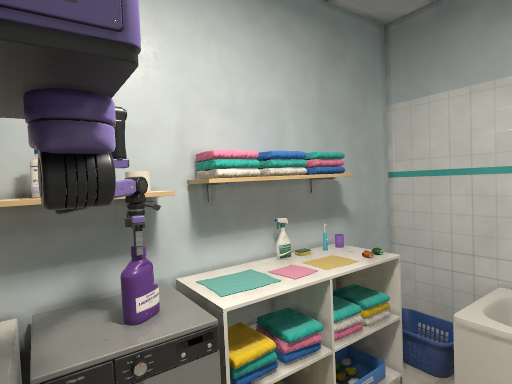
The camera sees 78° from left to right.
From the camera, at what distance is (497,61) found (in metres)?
2.187

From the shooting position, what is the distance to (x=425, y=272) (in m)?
2.681

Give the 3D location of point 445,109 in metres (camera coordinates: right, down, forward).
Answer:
(1.474, -0.642, 2.477)

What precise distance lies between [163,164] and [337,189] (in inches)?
55.13

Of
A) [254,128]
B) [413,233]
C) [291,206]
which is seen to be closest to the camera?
[254,128]

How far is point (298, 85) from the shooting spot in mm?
2278

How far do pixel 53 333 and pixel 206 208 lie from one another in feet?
3.062

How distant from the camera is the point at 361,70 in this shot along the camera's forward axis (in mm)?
2681

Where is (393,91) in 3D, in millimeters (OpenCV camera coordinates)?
(1218, -890, 2822)

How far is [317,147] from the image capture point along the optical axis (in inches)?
94.09

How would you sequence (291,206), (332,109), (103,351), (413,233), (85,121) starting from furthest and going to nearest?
(413,233)
(332,109)
(291,206)
(103,351)
(85,121)

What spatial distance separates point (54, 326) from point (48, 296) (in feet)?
0.808

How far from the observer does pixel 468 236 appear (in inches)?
94.38

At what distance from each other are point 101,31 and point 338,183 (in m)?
2.284

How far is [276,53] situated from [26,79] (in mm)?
1905

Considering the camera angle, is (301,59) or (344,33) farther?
(344,33)

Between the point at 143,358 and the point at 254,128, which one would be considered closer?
the point at 143,358

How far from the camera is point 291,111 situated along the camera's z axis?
2.241 m

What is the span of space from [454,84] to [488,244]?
121.1cm

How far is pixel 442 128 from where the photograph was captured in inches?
98.56

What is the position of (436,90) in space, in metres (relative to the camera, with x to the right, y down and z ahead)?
(1.430, -0.804, 2.524)

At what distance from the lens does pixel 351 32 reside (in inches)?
102.56

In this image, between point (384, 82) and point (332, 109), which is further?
point (384, 82)
